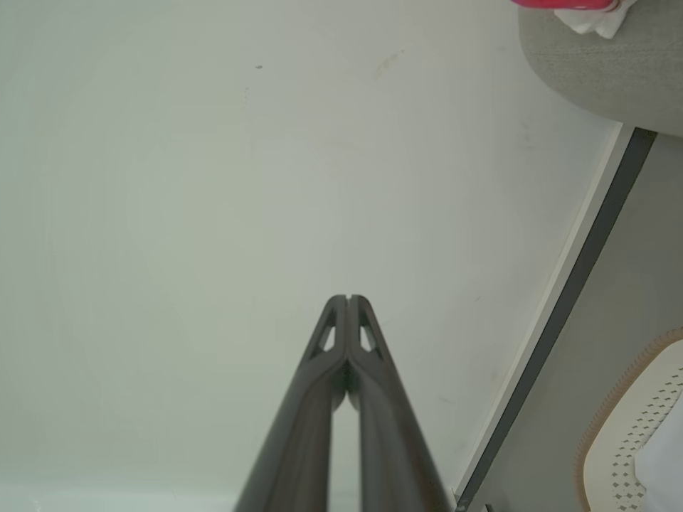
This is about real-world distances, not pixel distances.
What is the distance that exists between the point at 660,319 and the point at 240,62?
69.6 centimetres

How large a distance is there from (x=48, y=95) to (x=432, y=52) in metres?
0.522

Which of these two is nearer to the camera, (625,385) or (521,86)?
(625,385)

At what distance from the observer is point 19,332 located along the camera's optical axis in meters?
0.648

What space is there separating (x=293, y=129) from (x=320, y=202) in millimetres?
111

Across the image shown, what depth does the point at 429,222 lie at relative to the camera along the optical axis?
1.865 feet

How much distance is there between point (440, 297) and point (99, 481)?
99.4 cm

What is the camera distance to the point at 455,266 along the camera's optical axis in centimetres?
60.3

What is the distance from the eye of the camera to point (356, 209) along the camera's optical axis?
0.559 meters

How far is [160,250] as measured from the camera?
1.920 ft

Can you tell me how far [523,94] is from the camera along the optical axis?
491 millimetres

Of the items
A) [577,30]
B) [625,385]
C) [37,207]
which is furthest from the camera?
[37,207]

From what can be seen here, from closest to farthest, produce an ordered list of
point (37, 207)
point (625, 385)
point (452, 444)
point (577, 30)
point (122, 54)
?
point (577, 30), point (625, 385), point (122, 54), point (37, 207), point (452, 444)

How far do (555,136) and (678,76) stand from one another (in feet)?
1.160

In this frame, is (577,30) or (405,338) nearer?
(577,30)

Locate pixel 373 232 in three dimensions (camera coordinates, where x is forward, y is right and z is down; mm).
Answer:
(576, 52, -38)

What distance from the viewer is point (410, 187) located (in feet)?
1.789

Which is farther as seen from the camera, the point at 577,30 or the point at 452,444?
the point at 452,444

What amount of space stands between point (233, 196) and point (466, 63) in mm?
380

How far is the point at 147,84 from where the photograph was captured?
48.4cm

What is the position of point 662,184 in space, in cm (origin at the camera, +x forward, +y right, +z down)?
(50.5, 48.6, -11.0)

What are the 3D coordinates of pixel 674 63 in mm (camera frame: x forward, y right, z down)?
(189, 188, -110)

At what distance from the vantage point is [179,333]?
656 mm
